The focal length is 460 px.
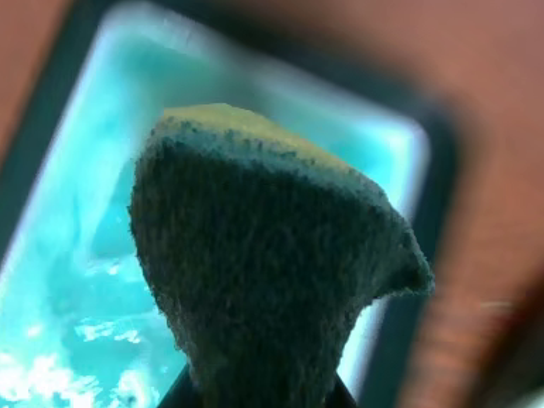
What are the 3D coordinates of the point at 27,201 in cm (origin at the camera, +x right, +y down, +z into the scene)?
(-10.7, -0.1, 19.6)

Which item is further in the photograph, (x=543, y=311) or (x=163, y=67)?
(x=543, y=311)

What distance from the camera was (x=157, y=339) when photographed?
21.3 cm

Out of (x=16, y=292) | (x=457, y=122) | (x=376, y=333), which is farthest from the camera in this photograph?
(x=457, y=122)

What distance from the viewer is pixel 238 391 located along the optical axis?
2.56 inches

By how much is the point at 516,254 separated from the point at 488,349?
0.058 meters

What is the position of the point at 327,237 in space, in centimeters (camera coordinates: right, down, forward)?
(0.8, 0.5, 7.0)

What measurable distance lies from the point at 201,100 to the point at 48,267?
0.103 meters

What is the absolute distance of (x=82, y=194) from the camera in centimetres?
20.4

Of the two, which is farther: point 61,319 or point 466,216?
point 466,216

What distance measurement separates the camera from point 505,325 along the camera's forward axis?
27.3 cm

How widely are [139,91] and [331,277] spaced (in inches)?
6.71

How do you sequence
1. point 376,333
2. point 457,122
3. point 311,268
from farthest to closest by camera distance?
point 457,122
point 376,333
point 311,268

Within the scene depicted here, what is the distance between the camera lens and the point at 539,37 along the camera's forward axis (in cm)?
28.7

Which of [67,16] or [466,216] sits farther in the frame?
[466,216]

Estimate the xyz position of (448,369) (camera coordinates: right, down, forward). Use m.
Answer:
(0.098, 0.092, 0.261)

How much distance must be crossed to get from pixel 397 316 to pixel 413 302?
0.040 feet

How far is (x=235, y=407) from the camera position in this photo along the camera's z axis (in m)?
0.065

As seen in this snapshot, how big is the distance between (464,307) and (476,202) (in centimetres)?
6.0

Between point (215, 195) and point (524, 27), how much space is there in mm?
292

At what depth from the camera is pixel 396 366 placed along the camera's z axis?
9.86 inches

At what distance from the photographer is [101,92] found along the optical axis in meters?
0.206

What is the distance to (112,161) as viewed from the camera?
20.8 centimetres
